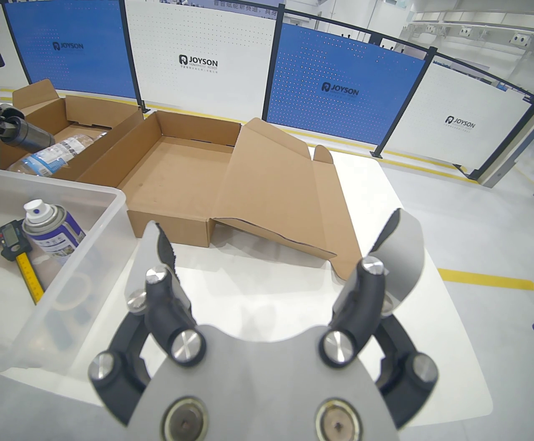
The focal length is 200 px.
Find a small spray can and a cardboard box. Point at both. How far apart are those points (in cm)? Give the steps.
Small spray can: pixel (51, 225), depth ≈ 19.4 cm
Cardboard box: pixel (180, 173), depth ≈ 42.7 cm
Gap across the image ≈ 10.6 cm
Depth gap = 42.7 - 19.4 = 23.3 cm
Total distance = √(gap across the image² + depth gap²) = √(10.6² + 23.3²) = 25.6 cm
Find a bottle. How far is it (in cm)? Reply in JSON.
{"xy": [64, 152], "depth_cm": 32.7}
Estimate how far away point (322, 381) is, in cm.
4.9
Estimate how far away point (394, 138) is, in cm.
240.3
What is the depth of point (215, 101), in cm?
232.3
